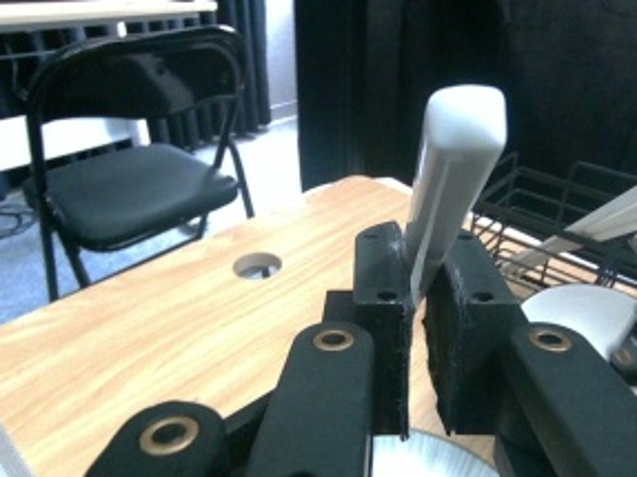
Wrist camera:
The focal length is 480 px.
> Estimate the camera's range to the white utensil at (x=453, y=171). Use centimeters. Digits only.
6.4
> Of the two, the surface at (x=571, y=43) and the surface at (x=307, y=105), which one is farther back?
surface at (x=307, y=105)
> What's the camera's distance to the surface at (x=325, y=278), in centimeters? Digits only.
48.9
> Can you tell if the surface at (x=78, y=189) is closer to the camera than the surface at (x=329, y=356)?
nope
> How far away does the surface at (x=61, y=322) sit from the point where this was shot, in centimeters? Digits only.
44.2
> distance from the surface at (x=329, y=356) to the surface at (x=61, y=322), in centimeters? Digits only.
43.9
> Estimate, in the real 3D scene, the distance from the surface at (x=307, y=105) to the white utensil at (x=453, y=171). Use centimeters. Digits only.
149.8
> What's the distance to the surface at (x=61, y=94) from the camera position, in centimeters? Digits only.
79.8
